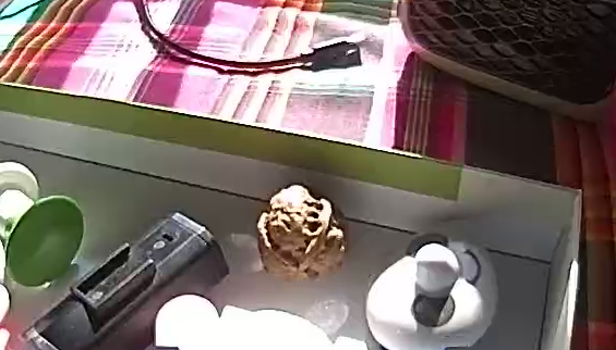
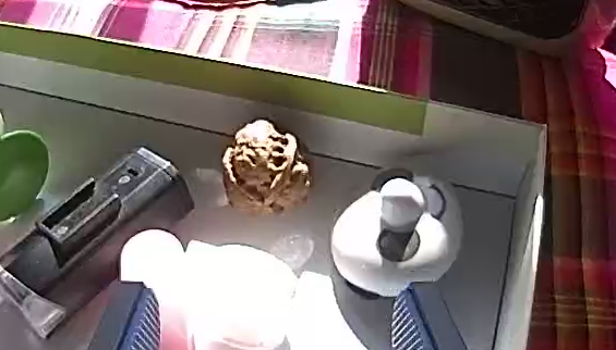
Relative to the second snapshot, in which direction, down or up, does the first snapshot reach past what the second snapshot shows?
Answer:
up
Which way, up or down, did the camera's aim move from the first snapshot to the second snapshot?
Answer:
down
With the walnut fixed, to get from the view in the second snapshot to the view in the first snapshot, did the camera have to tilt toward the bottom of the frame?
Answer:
no
